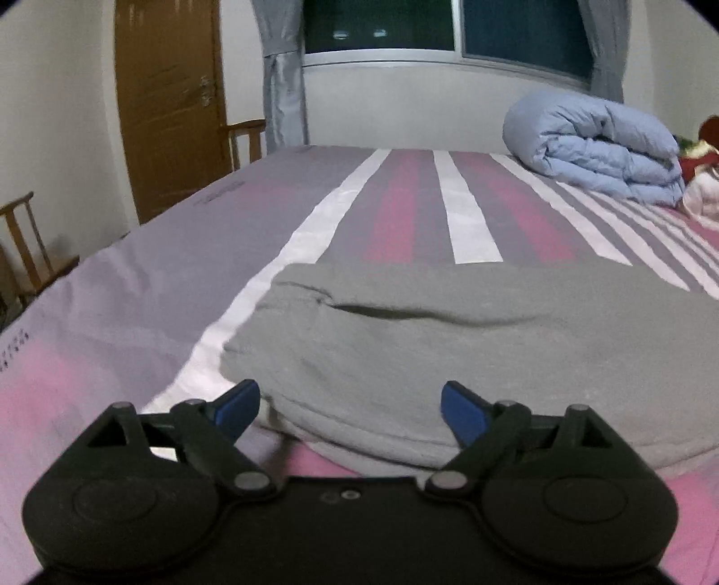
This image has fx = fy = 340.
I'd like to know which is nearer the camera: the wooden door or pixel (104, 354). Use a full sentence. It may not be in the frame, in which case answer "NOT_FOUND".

Measured from the camera, the closer of the wooden door and pixel (104, 354) is pixel (104, 354).

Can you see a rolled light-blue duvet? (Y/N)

Y

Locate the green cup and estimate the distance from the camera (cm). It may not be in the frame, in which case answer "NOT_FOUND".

NOT_FOUND

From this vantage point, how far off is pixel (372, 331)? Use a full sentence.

As far as I can tell, pixel (372, 331) is 21.0cm from the camera.

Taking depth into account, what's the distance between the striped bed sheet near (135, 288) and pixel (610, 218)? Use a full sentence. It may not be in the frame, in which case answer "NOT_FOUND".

The direct distance between the striped bed sheet near (135, 288) and pixel (610, 218) works out to 76.0cm.

